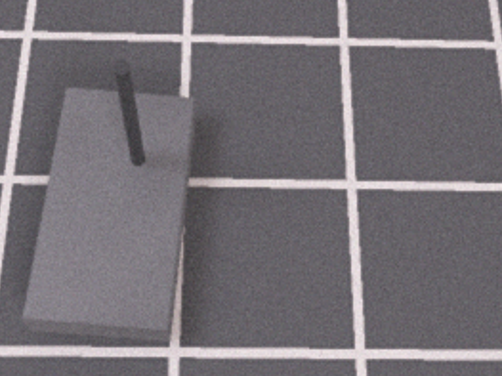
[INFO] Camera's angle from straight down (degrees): 24°
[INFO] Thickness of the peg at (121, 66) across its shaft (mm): 4 millimetres
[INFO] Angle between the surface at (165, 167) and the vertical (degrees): 90°
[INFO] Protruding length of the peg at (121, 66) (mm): 53 millimetres
